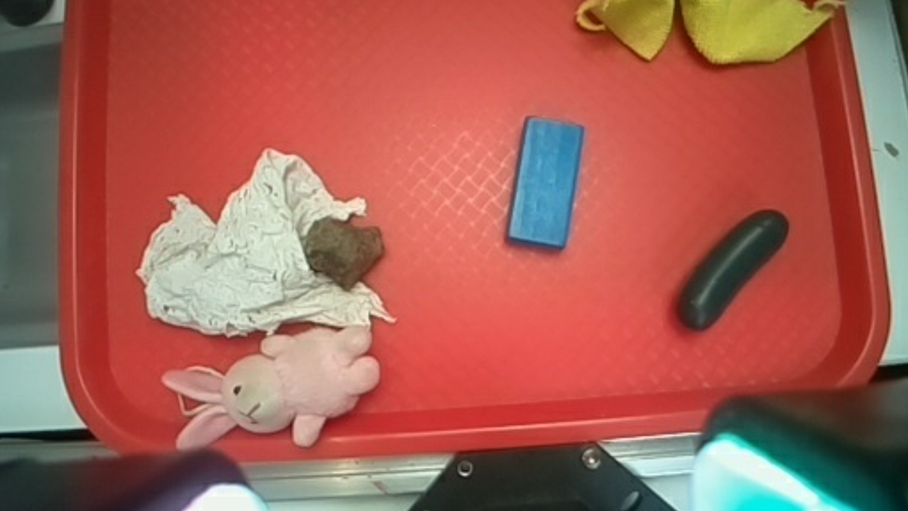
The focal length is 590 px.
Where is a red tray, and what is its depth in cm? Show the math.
Pixel: (428, 2)
Edges: (60, 186), (863, 126)
Size in pixels = √((863 - 60)² + (186 - 126)²) = 805 px
Actual size ≈ 40.3 cm
Depth = focal length × actual size / size in pixels = 590 × 40.3 / 805 = 29.5 cm
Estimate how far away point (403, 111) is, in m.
0.30
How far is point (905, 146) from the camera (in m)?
0.30
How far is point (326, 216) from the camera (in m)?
0.28
